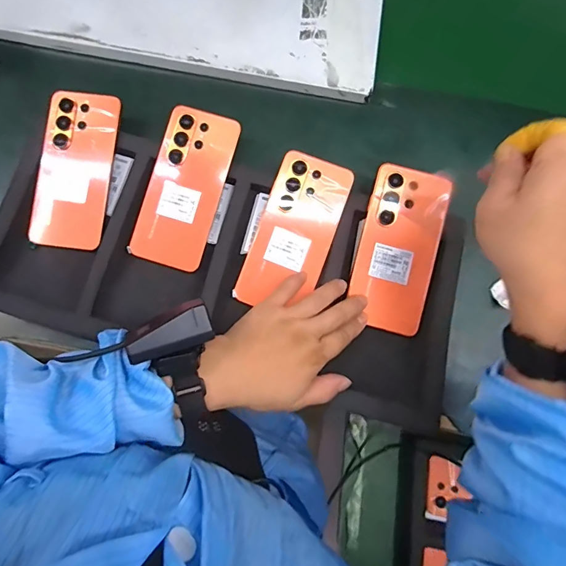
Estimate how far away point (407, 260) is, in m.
0.420
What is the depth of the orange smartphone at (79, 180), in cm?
45.2
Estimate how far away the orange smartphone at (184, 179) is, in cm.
44.9
